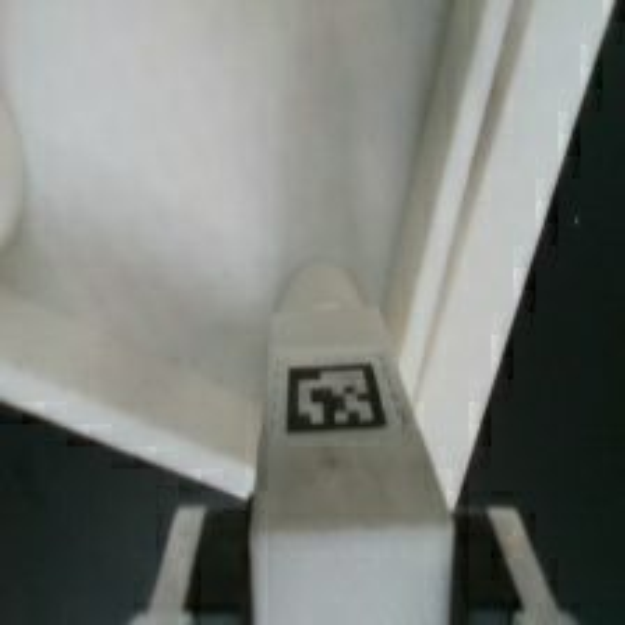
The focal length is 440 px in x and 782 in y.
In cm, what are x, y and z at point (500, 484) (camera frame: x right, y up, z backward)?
(7.2, -3.9, -17.4)

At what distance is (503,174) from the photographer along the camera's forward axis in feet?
0.398

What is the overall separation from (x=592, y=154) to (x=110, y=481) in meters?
0.182

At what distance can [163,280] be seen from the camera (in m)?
0.145

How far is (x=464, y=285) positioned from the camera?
127mm

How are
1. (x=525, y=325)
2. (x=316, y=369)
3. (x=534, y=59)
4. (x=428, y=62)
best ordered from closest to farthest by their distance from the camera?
(x=316, y=369) < (x=534, y=59) < (x=428, y=62) < (x=525, y=325)

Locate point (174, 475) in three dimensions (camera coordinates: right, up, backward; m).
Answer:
(-0.053, -0.035, -0.163)

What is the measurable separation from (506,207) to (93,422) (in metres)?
0.120

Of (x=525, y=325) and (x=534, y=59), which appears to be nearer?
(x=534, y=59)

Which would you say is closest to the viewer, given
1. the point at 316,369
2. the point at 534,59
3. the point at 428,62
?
the point at 316,369

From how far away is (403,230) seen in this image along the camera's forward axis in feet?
0.475

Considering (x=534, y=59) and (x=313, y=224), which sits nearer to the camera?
(x=534, y=59)

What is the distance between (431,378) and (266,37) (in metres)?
0.076

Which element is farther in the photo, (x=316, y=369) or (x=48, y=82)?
(x=48, y=82)

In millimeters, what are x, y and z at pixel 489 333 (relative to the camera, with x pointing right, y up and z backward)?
(51, -4, -130)

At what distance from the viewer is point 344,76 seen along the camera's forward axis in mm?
137

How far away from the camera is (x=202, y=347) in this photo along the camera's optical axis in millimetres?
150

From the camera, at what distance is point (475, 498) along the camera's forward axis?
0.174 meters

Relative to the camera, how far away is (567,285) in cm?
16.0

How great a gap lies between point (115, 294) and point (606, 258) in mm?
171

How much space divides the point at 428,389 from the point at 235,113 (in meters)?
0.076

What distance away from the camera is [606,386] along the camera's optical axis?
17.0 cm

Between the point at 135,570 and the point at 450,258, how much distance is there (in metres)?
0.133
